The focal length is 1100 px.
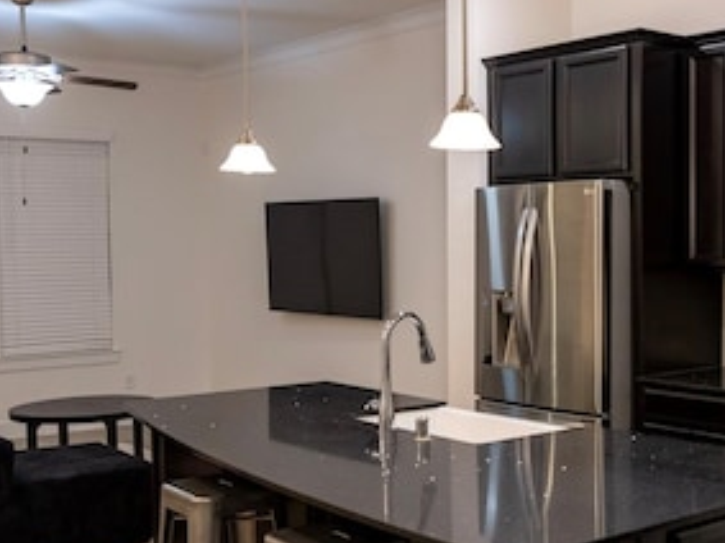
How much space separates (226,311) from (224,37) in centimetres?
236

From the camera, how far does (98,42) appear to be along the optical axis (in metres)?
8.07

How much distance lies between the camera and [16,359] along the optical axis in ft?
27.8

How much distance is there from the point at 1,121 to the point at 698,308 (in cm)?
548

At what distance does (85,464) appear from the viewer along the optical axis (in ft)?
19.0

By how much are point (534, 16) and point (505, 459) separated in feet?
10.4

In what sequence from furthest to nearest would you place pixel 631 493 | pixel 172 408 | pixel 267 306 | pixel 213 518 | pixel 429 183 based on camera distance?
pixel 267 306 → pixel 429 183 → pixel 172 408 → pixel 213 518 → pixel 631 493

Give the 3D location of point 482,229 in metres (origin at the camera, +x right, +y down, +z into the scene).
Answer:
(0.58, -0.20, 5.25)

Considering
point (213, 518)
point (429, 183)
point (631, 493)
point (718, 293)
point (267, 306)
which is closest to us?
point (631, 493)

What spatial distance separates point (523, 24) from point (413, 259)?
1913 mm

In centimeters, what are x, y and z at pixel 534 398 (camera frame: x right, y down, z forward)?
(79, 58, 497)

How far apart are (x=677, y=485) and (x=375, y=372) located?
15.9 feet

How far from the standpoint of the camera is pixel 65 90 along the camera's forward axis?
865 centimetres

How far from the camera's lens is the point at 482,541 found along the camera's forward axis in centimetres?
220

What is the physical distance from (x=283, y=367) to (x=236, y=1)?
2.90 metres

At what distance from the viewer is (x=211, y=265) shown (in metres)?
9.29

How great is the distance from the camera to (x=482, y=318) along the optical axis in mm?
5249

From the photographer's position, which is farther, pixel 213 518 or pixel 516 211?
pixel 516 211

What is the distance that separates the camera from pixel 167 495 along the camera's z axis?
357cm

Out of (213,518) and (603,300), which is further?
(603,300)

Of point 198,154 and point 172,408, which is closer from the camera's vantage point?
point 172,408

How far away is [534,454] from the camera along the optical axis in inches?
120

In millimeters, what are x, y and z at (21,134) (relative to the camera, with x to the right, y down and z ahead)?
(-2435, -990, 8454)
